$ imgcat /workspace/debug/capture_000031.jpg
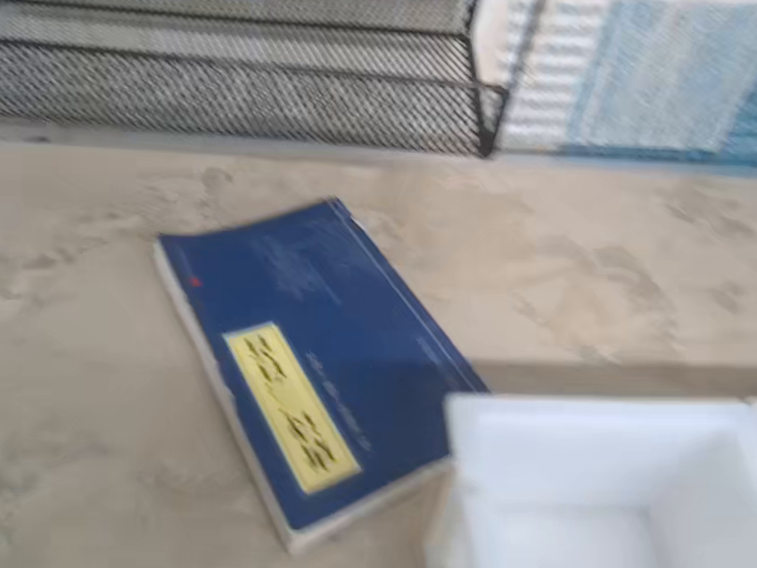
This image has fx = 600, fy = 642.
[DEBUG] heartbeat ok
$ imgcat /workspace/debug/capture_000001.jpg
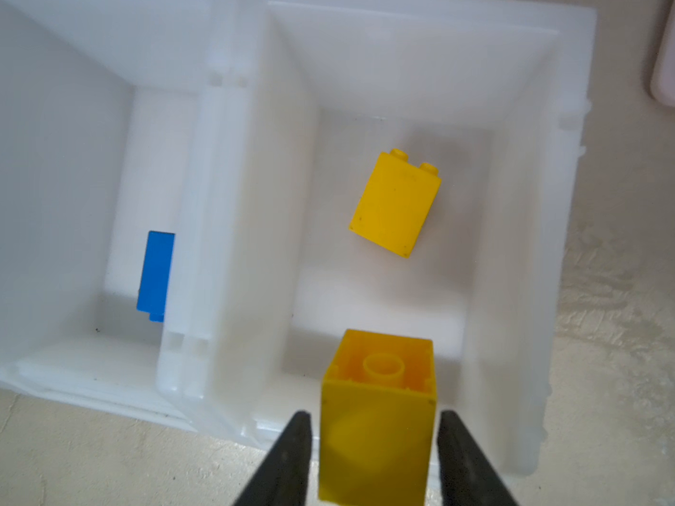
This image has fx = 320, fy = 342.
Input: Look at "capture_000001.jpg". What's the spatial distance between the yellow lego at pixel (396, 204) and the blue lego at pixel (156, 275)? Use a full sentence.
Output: Measured in 3D, the distance from the yellow lego at pixel (396, 204) to the blue lego at pixel (156, 275) is 128mm.
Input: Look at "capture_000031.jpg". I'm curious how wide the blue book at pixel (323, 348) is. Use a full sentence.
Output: Edge to edge, the blue book at pixel (323, 348) spans 122mm.
